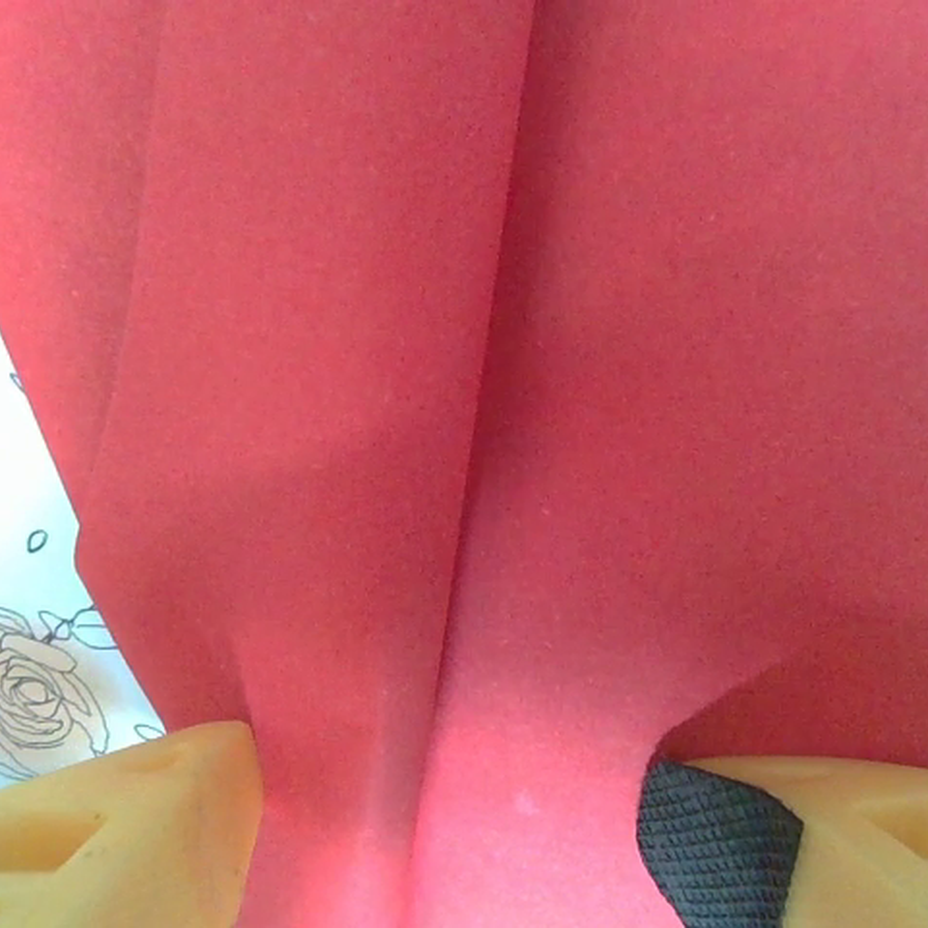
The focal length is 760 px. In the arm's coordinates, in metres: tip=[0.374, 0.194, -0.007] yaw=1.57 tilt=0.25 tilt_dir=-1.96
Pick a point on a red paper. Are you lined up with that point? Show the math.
Red paper: pixel (698, 526)
Spot straight below the gripper: (489, 751)
Error right in the picture: about 0.022 m
Error up in the picture: about 0.038 m
Picture right, in the arm's axes = (cos(yaw), sin(yaw)) = (cos(1.57), sin(1.57)) = (0.001, 1.000)
Picture up, in the arm's axes = (-sin(yaw), cos(yaw)) = (-1.000, 0.001)
Move = error right * picture right + error up * picture up = 0.022 * (0.001, 1.000) + 0.038 * (-1.000, 0.001) = (-0.038, 0.022) m
Goal = tip + move = (0.374, 0.194) + (-0.038, 0.022) = (0.336, 0.216) m
Length of the move = sqrt((-0.038)^2 + 0.022^2) = 0.044 m
Lined up (within 0.02 m)? 0.044 >= 0.02, so no
